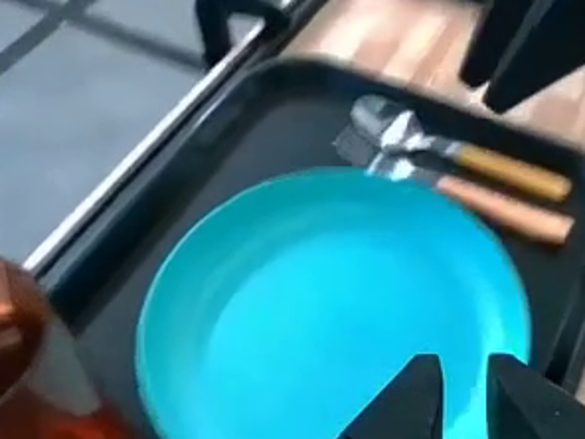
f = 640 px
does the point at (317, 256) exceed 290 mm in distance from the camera Yep
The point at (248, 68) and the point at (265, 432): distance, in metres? ~0.343 m
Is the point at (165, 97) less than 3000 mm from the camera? Yep
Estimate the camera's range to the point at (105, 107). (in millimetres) ~1962 mm
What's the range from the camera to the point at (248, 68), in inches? ~24.2 in
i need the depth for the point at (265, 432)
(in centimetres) ~40.5 cm
